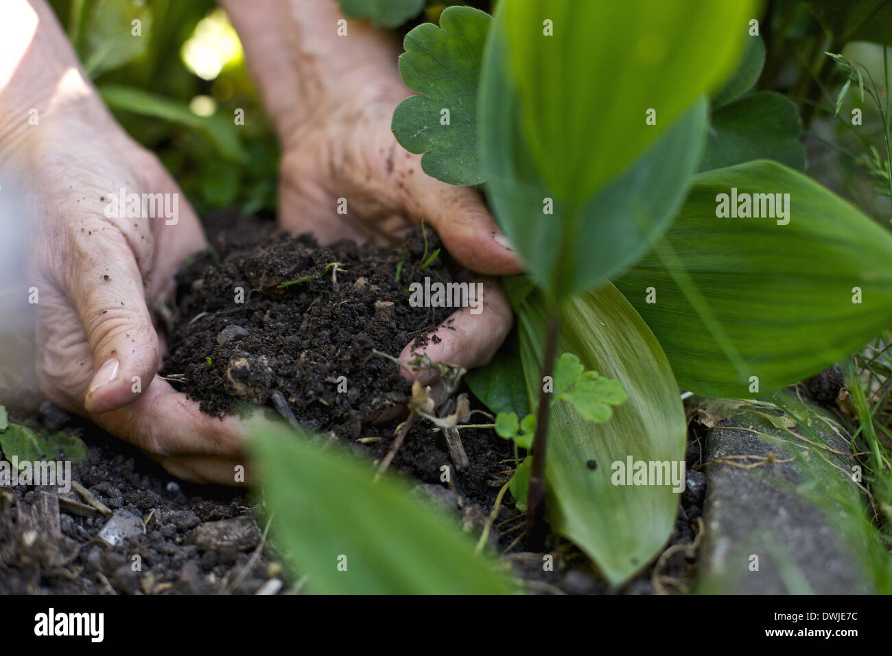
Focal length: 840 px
measured depth of the large green leaf at (619,438): 34.8cm
range to the spot at pixel (605,246): 26.5cm
the spot at pixel (285,302) vs the spot at pixel (648,501) nearer camera: The spot at pixel (648,501)
